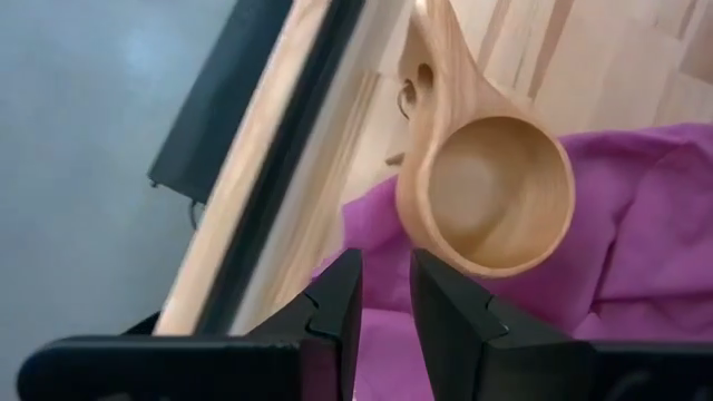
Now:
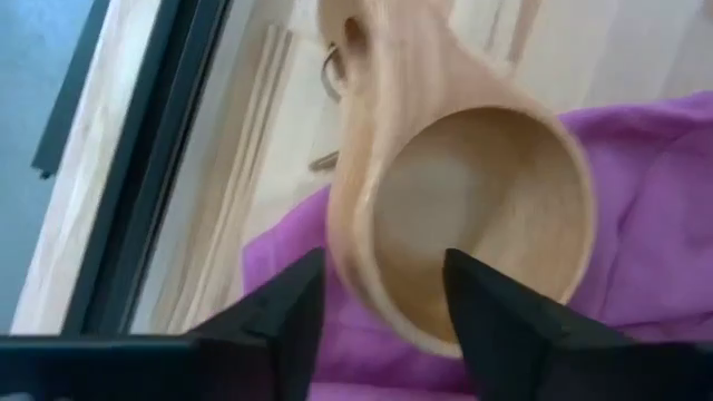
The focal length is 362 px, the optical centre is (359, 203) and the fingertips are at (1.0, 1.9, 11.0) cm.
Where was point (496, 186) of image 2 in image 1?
[512, 179]
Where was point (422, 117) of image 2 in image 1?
[463, 118]
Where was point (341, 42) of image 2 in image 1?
[415, 78]
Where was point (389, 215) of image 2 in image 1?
[438, 194]
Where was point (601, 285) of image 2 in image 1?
[597, 264]
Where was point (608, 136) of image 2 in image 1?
[604, 153]
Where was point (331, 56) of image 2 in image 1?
[404, 89]
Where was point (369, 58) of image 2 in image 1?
[433, 84]
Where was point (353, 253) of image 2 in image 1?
[417, 213]
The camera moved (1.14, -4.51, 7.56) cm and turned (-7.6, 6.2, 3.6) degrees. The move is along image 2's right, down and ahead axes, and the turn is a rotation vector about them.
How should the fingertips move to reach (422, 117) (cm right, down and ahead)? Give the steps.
In image 1: (463, 118)
Lens distortion: small
Without the rotation = (463, 118) rotated by (7.6, -6.2, -3.6) degrees = (418, 63)
Parallax in y = 63 - 117 = -54 px
Pixels from centre = 63 - 203 = -140 px
Depth = (focal length · move down - pixels from centre · move ahead) / parallax = (362 · (-4.51) - (-140) · 7.56) / (-54) = (-1632.62 - (-1058.4)) / (-54) = -574.22 / (-54) = 10.6 cm
Right of the camera = (x - centre x) · depth / focal length = (422 - 359) · 10.6 / 362 = 1.8 cm
Down from the camera = (y - centre y) · depth / focal length = (117 - 203) · 10.6 / 362 = -2.5 cm
Offset = (right, down, depth) - fingertips = (1.8, -2.5, 10.6) - (1.0, 1.9, 11.0) = (0.8, -4.4, -0.4) cm
Between the fingers? no
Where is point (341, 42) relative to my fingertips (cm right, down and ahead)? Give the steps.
In image 1: (415, 78)
Lens distortion: small
Without the rotation = (415, 78) rotated by (7.6, -6.2, -3.6) degrees = (368, 21)
Parallax in x = 368 - 341 = 27 px
Pixels from centre = 368 - 359 = 9 px
Depth = (focal length · move right - pixels from centre · move ahead) / parallax = (362 · 1.14 - 9 · 7.56) / 27 = (412.68 - 68.04) / 27 = 344.64 / 27 = 12.8 cm
Right of the camera = (x - centre x) · depth / focal length = (341 - 359) · 12.8 / 362 = -0.6 cm
Down from the camera = (y - centre y) · depth / focal length = (42 - 203) · 12.8 / 362 = -5.7 cm
Offset = (right, down, depth) - fingertips = (-0.6, -5.7, 12.8) - (1.0, 1.9, 11.0) = (-1.6, -7.6, 1.8) cm
Between the fingers? no
